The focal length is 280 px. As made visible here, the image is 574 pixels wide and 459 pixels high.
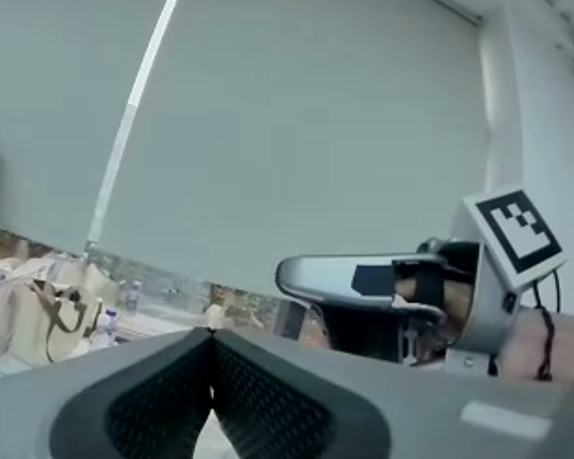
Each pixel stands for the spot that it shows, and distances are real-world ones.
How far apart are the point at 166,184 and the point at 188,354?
0.98 meters

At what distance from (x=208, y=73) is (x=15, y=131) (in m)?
0.86

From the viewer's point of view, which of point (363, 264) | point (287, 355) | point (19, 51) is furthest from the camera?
point (19, 51)

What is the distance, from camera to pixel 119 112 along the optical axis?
2.928 feet

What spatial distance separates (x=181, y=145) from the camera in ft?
3.19

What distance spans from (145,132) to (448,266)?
1.05 metres

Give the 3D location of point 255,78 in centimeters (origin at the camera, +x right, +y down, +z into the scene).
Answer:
(-10.7, -61.5, 105.5)

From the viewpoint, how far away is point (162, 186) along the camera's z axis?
957 mm

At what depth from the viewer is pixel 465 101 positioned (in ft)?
4.69

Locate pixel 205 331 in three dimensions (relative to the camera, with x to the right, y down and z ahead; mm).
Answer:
(-30, 40, 104)

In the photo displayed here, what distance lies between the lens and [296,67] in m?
1.11

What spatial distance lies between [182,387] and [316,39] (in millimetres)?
1400

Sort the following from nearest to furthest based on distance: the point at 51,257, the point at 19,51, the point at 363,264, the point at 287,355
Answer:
the point at 287,355 < the point at 363,264 < the point at 19,51 < the point at 51,257

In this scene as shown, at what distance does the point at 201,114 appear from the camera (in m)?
0.99

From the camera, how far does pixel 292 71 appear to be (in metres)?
1.10

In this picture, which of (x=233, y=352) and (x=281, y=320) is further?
(x=281, y=320)

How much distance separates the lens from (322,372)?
8.4cm

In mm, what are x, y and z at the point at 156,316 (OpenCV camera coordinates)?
(-660, 481, 1358)

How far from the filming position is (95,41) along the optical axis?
839 mm

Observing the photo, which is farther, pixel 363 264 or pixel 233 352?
pixel 363 264

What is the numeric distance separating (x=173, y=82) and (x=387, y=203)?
103.1 centimetres

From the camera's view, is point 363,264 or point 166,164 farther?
point 166,164

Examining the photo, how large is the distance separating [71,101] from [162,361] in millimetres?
1224
